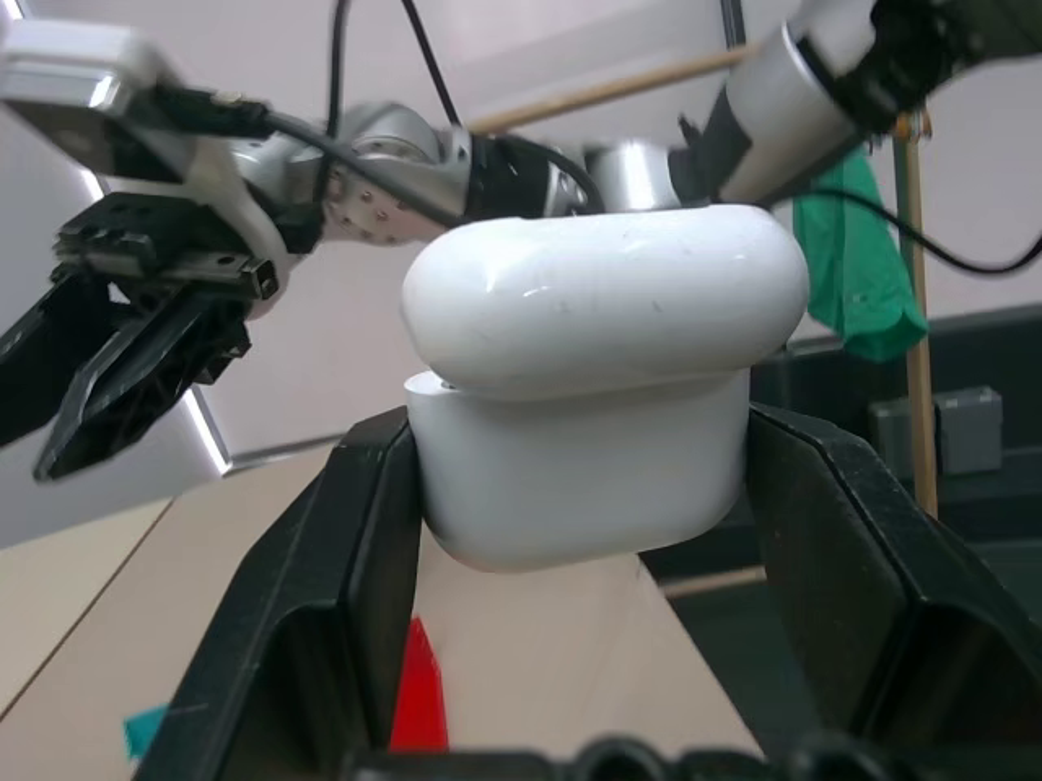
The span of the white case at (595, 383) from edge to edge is 47 mm.
